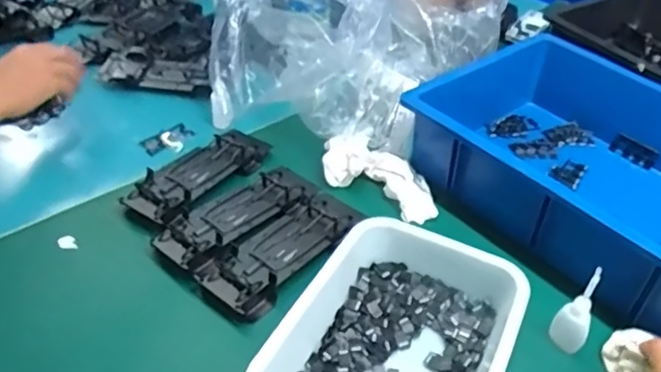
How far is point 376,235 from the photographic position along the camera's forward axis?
59.1 cm

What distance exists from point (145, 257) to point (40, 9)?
2.139 ft

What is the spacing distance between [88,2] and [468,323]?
3.014 feet

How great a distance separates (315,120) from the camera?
2.490ft

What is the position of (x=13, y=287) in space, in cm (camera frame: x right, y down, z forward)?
(-30.5, 10.0, 58.7)

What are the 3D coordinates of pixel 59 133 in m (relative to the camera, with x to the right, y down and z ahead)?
(-0.367, -0.070, 0.832)

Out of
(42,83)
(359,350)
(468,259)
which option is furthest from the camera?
(42,83)

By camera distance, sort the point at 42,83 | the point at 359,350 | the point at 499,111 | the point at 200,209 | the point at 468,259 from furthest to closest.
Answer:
the point at 499,111 > the point at 42,83 > the point at 200,209 > the point at 468,259 > the point at 359,350

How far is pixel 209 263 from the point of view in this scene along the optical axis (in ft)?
1.969

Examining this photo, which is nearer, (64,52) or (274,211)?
(274,211)

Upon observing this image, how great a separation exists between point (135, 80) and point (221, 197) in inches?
12.43

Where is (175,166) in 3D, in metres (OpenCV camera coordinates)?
(-0.183, -0.022, 0.712)

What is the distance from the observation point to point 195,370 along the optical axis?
517mm

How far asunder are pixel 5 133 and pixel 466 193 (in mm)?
594

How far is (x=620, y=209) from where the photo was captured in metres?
0.684

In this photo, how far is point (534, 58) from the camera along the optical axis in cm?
83.2

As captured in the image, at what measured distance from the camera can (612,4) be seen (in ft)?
3.568

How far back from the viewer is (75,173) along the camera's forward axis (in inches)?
33.14

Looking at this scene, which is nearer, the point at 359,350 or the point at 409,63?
the point at 359,350

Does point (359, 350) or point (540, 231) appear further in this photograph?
point (540, 231)

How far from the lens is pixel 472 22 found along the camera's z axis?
0.800 metres

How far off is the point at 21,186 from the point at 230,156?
29.2 cm

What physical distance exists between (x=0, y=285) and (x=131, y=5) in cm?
69.5
